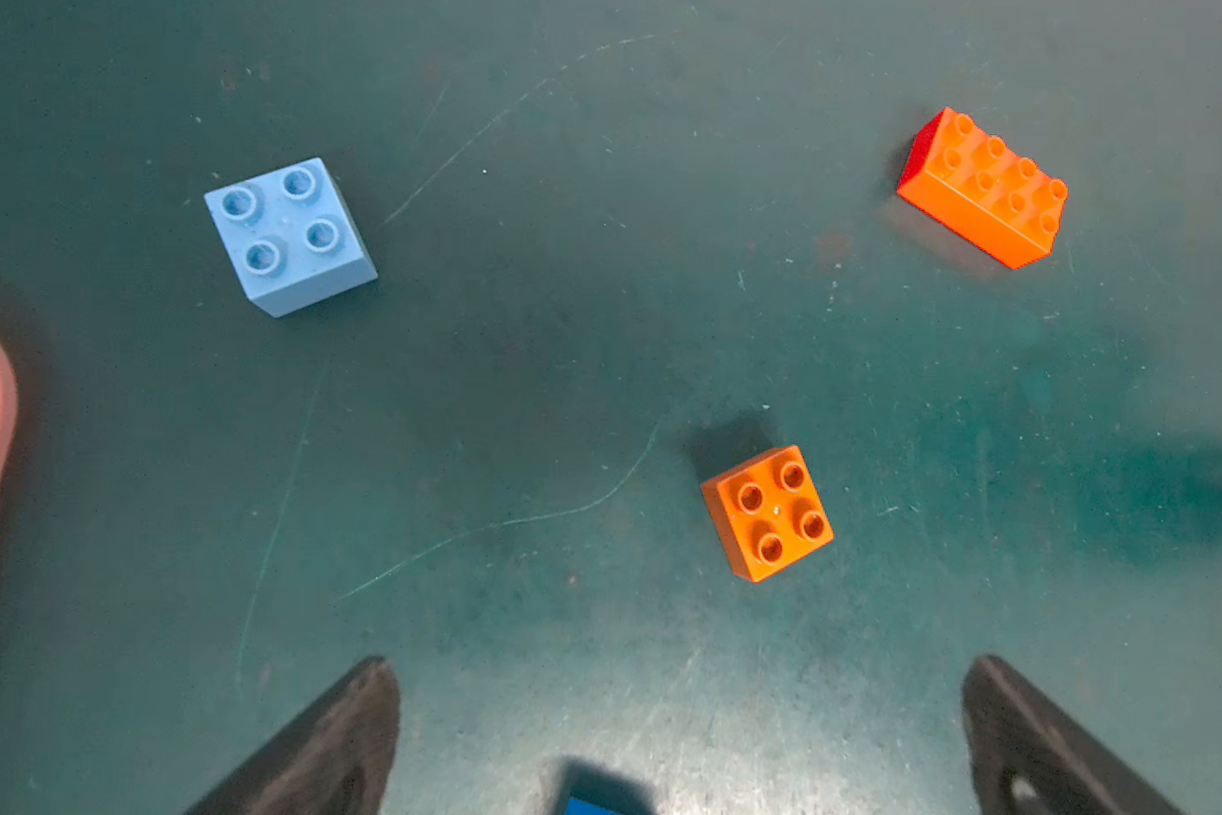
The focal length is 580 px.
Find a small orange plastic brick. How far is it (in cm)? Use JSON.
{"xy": [973, 183], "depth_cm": 23.0}
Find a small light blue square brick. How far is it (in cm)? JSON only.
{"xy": [280, 216], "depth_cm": 16.8}
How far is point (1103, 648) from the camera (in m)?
0.228
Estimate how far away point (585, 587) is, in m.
0.185
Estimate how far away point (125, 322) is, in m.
0.167
